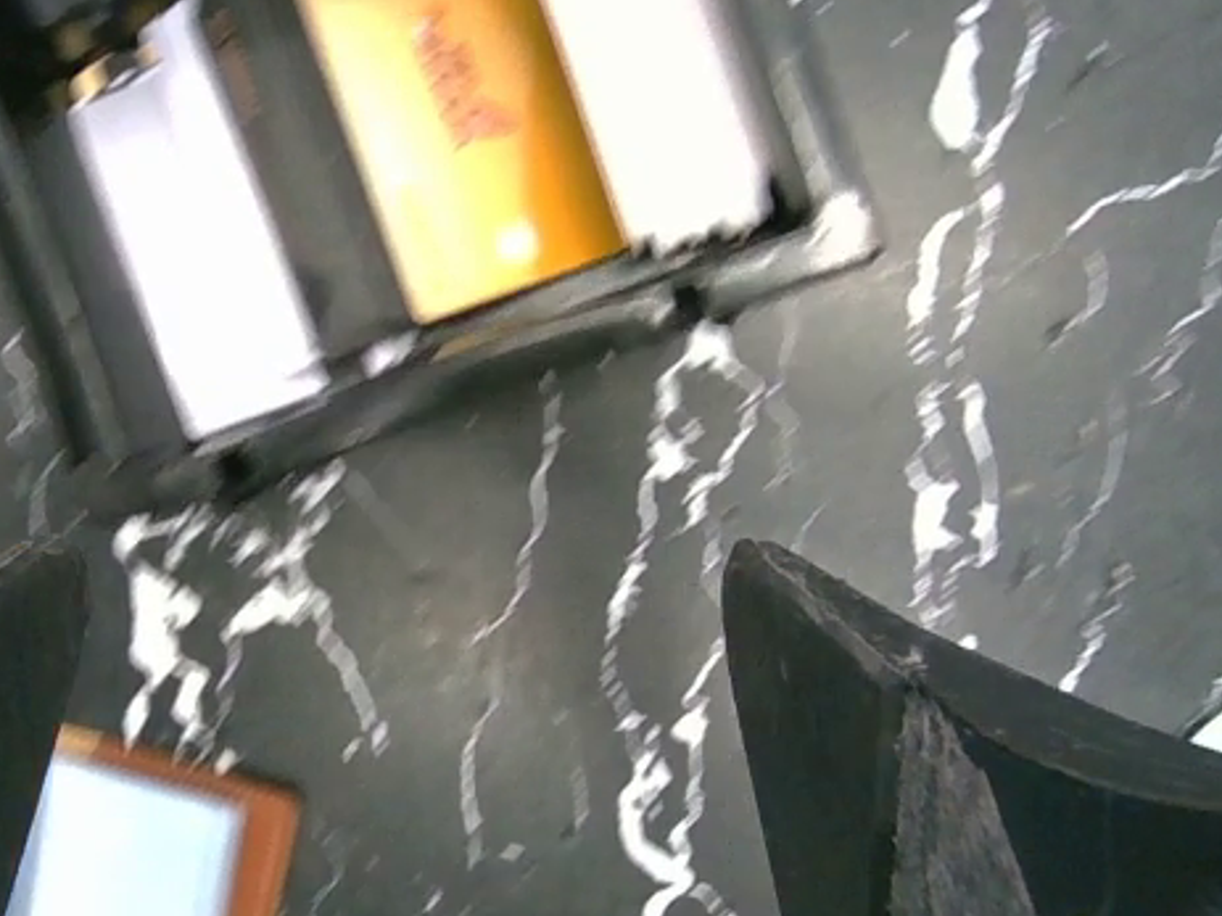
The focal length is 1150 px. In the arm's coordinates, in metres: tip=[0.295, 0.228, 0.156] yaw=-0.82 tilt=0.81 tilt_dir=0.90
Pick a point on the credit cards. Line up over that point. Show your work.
Credit cards: pixel (455, 112)
Going straight down, the gripper lands at: (503, 458)
Gap right in the picture ~ -0.009 m
Gap up in the picture ~ 0.081 m
Picture right, in the arm's axes = (cos(yaw), sin(yaw)) = (cos(-0.82), sin(-0.82)) = (0.682, -0.731)
Picture up, in the arm's axes = (-sin(yaw), cos(yaw)) = (0.731, 0.682)
Move = gap right * picture right + gap up * picture up = -0.009 * (0.682, -0.731) + 0.081 * (0.731, 0.682) = (0.053, 0.062) m
New position = tip + move = (0.295, 0.228) + (0.053, 0.062) = (0.348, 0.290) m
Length of the move = sqrt(0.053**2 + 0.062**2) = 0.082 m
Lined up before moving (within 0.02 m)? 0.082 >= 0.02, so no
